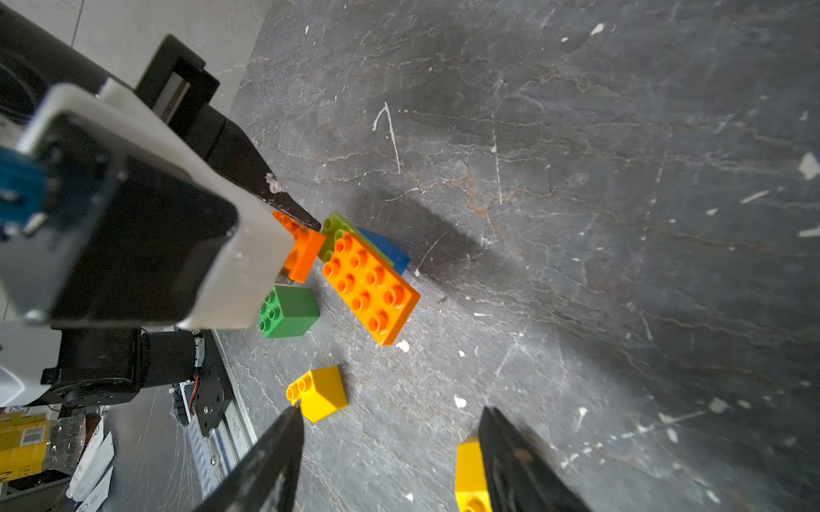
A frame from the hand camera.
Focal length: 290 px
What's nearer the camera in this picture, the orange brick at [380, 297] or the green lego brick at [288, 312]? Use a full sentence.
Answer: Of the orange brick at [380, 297] and the green lego brick at [288, 312], the camera is closer to the orange brick.
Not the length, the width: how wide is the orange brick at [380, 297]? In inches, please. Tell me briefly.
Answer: The width of the orange brick at [380, 297] is 1.3 inches.
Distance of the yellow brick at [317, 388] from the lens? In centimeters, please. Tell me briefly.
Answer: The yellow brick at [317, 388] sits 22.2 centimeters from the camera.
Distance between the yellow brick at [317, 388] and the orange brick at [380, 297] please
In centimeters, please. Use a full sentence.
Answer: The yellow brick at [317, 388] and the orange brick at [380, 297] sit about 11.2 centimeters from each other.
